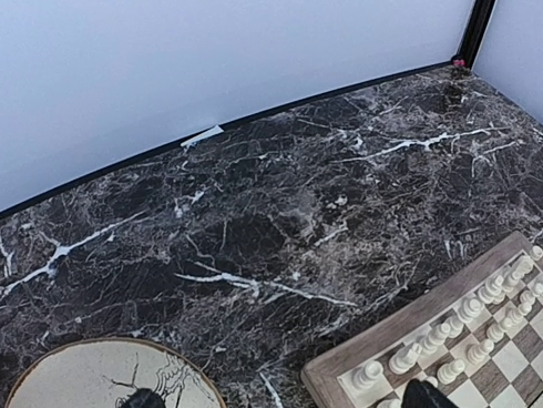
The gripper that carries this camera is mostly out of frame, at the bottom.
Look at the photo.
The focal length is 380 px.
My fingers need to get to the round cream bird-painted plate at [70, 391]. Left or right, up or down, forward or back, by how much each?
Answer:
Left by 172 mm; down by 156 mm; forward by 107 mm
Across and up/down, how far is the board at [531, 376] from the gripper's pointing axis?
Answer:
Right by 223 mm; down by 157 mm
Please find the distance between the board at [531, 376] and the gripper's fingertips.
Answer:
296 mm
